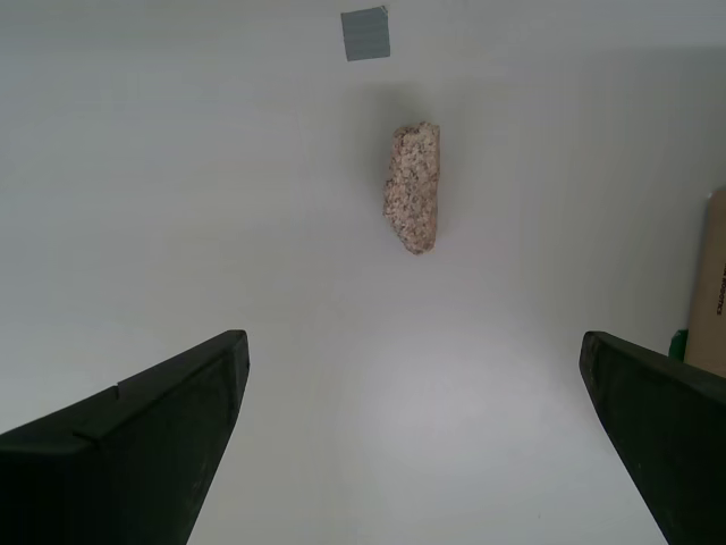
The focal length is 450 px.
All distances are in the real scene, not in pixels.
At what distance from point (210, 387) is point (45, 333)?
0.841 ft

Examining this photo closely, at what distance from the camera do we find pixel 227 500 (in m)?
0.303

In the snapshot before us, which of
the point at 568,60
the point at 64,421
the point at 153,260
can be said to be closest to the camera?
the point at 64,421

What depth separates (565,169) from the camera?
0.807 feet

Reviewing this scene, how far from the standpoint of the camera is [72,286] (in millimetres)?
266

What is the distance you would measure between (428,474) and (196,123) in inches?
10.26

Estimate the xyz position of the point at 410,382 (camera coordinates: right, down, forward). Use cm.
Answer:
(2.3, 6.7, 28.0)

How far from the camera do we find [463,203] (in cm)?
25.2

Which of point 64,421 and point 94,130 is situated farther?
point 94,130

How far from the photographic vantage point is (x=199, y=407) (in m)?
0.082

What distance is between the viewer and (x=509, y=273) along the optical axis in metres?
0.262

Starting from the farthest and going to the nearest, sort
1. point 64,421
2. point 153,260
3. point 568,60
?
point 153,260, point 568,60, point 64,421

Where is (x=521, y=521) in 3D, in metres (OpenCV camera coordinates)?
(0.103, 0.170, 0.304)

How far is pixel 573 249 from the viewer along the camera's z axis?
257 mm

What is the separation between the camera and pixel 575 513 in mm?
302

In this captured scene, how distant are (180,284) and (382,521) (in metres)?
0.211

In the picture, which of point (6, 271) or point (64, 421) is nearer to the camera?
point (64, 421)

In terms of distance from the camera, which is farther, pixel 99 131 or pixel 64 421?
pixel 99 131

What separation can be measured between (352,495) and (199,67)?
28.2cm

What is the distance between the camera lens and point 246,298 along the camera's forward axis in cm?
26.6

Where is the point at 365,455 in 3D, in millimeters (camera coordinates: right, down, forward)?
(-5, 120, 294)

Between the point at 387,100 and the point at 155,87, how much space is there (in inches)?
4.94

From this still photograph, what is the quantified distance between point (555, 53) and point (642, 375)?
0.205m
